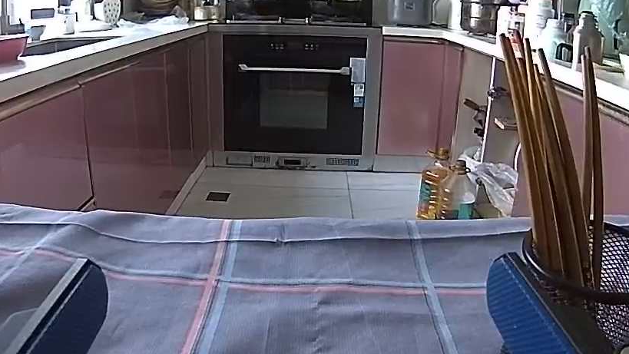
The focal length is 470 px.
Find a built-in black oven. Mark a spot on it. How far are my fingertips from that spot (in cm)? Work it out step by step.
Where the fingertips would meet: pixel (295, 250), depth ≈ 13.1 cm
Built-in black oven: pixel (299, 107), depth ≈ 252.8 cm
Ahead = object depth − fingertip depth = 252.8 − 13.1 = 239.7 cm
Right of the fingertips ≈ 2.0 cm
Down from the fingertips ≈ -14.0 cm
Straight-line distance = √(ahead² + right² + down²) = √(239.7² + 2.0² + (-14.0)²) = 240.1 cm
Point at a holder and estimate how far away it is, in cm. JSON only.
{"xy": [610, 306], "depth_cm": 17.9}
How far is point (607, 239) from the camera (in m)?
0.244
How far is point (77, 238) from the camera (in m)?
0.384
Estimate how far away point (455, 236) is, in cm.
41.2
